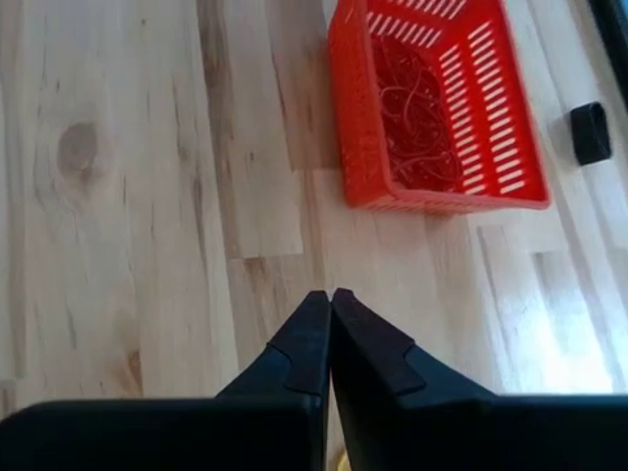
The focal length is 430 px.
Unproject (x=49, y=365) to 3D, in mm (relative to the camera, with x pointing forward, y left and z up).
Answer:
(170, 110, -54)

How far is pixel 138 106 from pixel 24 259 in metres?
0.09

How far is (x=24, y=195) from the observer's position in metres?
0.18

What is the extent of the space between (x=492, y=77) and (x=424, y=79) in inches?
1.82

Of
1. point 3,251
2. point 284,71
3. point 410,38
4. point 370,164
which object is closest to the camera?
point 3,251

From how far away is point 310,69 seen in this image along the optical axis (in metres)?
0.27

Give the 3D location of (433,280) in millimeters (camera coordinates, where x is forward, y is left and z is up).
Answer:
(268, -74, -28)

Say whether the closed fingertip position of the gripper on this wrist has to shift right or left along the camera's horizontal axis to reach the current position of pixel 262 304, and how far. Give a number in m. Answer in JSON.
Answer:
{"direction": "left", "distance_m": 0.032}

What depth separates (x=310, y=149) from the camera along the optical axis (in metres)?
0.25

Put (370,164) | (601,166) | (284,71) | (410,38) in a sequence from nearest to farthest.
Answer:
(370,164) < (284,71) < (410,38) < (601,166)

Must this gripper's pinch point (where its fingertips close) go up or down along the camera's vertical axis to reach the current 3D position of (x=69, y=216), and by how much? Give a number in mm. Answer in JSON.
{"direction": "up", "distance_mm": 27}

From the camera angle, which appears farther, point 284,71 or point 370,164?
point 284,71

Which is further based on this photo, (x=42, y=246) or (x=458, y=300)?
(x=458, y=300)

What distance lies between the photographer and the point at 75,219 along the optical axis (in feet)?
0.62

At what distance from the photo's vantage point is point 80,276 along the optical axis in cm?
18.4

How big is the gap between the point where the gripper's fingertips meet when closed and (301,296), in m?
0.12

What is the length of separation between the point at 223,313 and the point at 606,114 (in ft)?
1.19

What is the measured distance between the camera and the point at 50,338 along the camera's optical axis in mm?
173

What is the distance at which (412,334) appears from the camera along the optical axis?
25.1 cm

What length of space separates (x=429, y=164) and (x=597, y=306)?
0.17 m

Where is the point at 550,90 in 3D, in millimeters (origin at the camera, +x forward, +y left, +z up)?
(377, -205, 126)

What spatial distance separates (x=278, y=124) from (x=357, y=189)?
0.200 ft

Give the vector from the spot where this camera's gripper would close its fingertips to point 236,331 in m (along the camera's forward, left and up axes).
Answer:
(0.098, 0.044, -0.029)

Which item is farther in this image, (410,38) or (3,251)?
(410,38)

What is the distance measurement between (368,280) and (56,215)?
16.4cm

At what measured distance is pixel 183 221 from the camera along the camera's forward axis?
210mm

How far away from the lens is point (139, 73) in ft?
0.72
